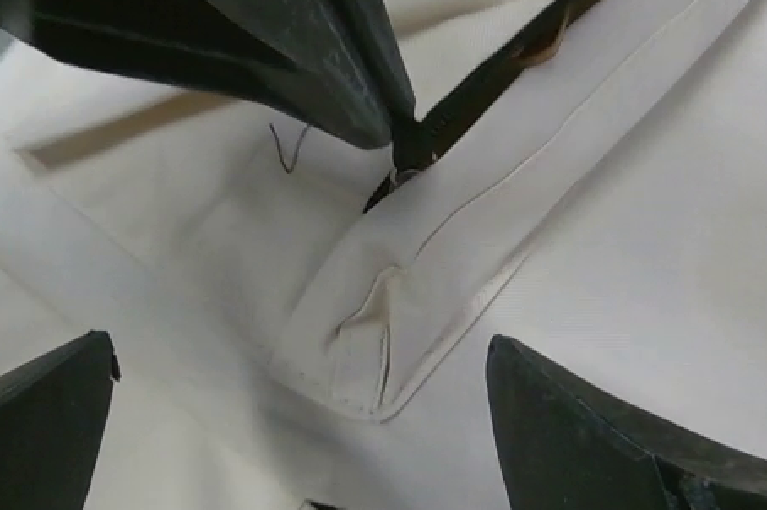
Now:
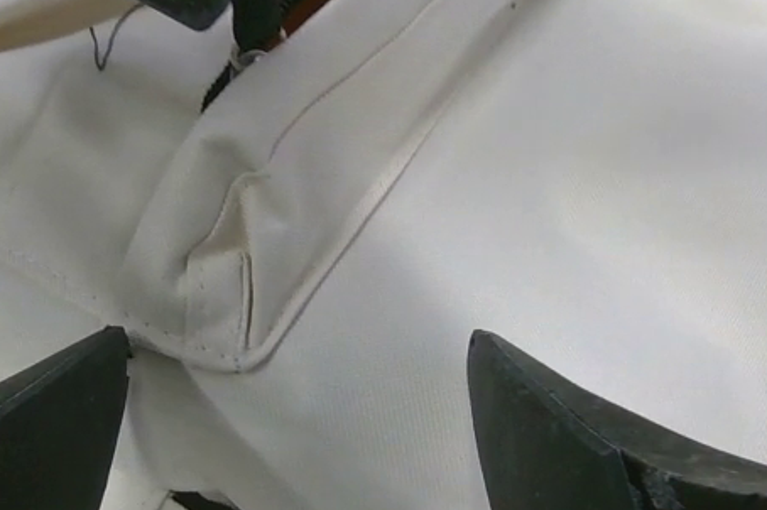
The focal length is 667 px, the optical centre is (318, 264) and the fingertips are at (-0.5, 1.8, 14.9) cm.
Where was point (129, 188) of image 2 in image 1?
[298, 260]
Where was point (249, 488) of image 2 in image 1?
[374, 509]
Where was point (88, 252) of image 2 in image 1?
[260, 308]
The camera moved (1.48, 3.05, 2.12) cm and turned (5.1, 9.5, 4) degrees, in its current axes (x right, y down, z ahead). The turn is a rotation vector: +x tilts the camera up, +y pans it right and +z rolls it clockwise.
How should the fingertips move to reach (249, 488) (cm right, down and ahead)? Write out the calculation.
Match in image 1: (374, 509)
Lens distortion: small
With the camera's turn undone = (374, 509) rotated by (-5.1, -9.5, -4) degrees = (283, 577)
Shift in y = 577 - 488 = 89 px
Pixels from centre = 577 - 264 = 313 px
Depth = (focal length * move down - pixels from centre * move ahead) / shift = (667 * 3.05 - 313 * 2.12) / 89 = (2034.35 - 663.56) / 89 = 1370.79 / 89 = 15.4 cm
Right of the camera = (x - centre x) * depth / focal length = (249 - 318) * 15.4 / 667 = -1.6 cm
Down from the camera = (y - centre y) * depth / focal length = (488 - 264) * 15.4 / 667 = 5.2 cm
From the fingertips = (right, down, depth) - fingertips = (-1.6, 5.2, 15.4) - (-0.5, 1.8, 14.9) = (-1.1, 3.4, 0.5) cm
Between the fingers? no
